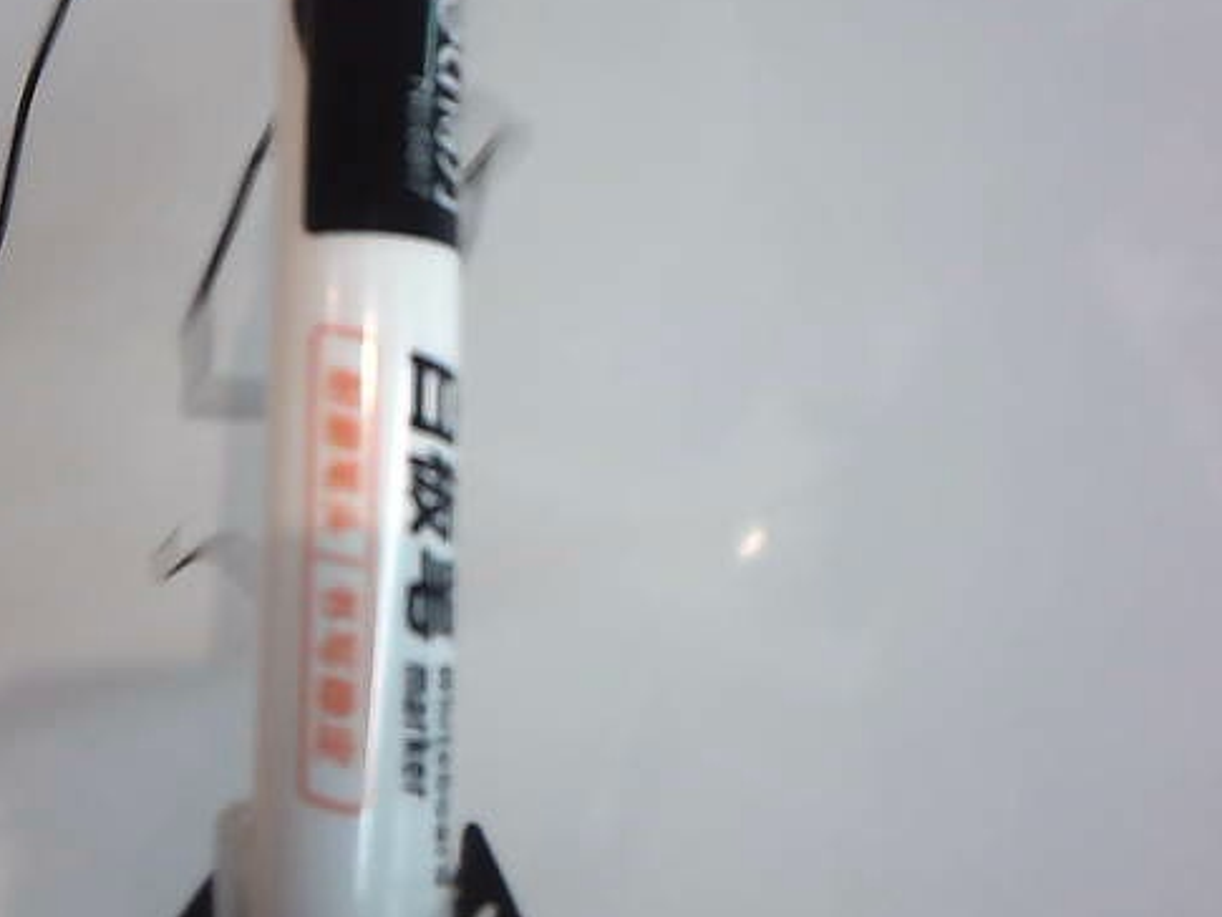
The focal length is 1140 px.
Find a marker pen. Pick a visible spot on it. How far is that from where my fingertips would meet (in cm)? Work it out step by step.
Where the fingertips would meet: at (365, 848), depth ≈ 9.6 cm
Marker pen: at (348, 840), depth ≈ 8.4 cm
Forward = object depth − fingertip depth = 8.4 − 9.6 = -1.2 cm
Right of the fingertips ≈ 0.0 cm
Down from the fingertips ≈ -0.5 cm
Distance = √(forward² + right² + down²) = √((-1.2)² + 0.0² + (-0.5)²) = 1.3 cm
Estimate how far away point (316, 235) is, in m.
0.088
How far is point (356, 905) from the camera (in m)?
0.082
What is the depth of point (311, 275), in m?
0.088
